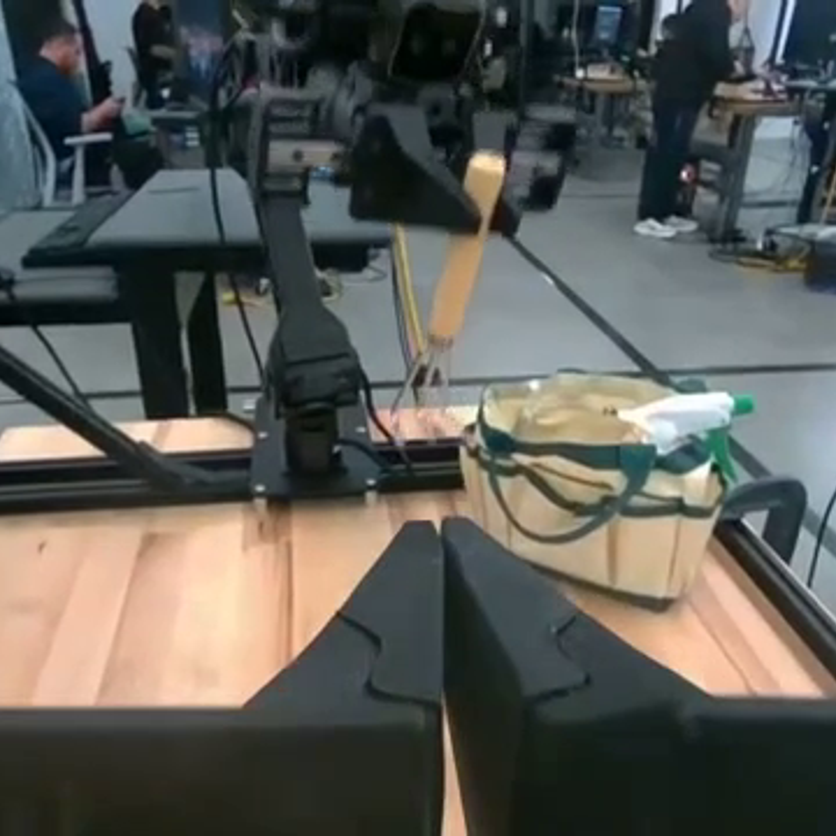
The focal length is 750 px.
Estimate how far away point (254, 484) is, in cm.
73.0
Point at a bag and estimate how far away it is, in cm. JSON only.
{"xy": [600, 507], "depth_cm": 55.9}
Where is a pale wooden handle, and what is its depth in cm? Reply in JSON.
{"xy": [488, 166], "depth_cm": 34.3}
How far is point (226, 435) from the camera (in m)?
0.858
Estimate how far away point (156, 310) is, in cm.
116.2
